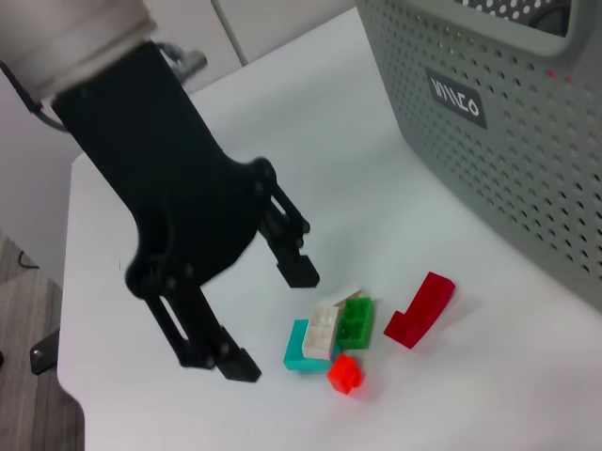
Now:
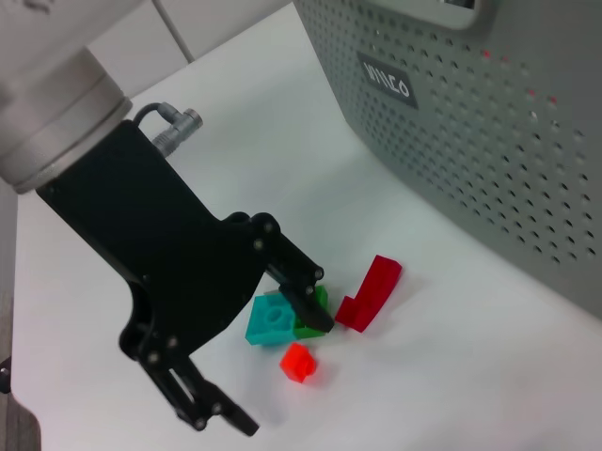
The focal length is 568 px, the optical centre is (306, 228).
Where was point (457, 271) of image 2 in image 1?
[513, 294]
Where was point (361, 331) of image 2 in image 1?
[411, 347]
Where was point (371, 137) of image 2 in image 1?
[429, 152]
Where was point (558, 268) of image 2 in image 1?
out of view
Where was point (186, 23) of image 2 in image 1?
[245, 27]
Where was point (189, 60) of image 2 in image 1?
[243, 63]
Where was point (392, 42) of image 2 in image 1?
[467, 62]
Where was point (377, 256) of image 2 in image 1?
[430, 273]
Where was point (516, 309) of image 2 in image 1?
[574, 338]
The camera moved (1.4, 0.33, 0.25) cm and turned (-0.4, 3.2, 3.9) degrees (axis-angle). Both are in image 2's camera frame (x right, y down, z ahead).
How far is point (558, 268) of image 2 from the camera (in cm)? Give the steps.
Same point in image 1: out of view, so can't triangulate
Depth by eye ≈ 26.6 cm
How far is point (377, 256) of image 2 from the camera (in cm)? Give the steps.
Same point in image 1: (430, 273)
Lens distortion: small
Without the rotation = (430, 273) rotated by (0.4, -3.2, -3.9) degrees = (400, 261)
Shift in x = 400 - 377 = 23 px
Pixels from centre = 400 - 306 = 94 px
Depth = (focal length · move right - pixels from centre · move ahead) / shift = (568 · 1.4 - 94 · 0.25) / 23 = (795.2 - 23.5) / 23 = 771.7 / 23 = 33.6 cm
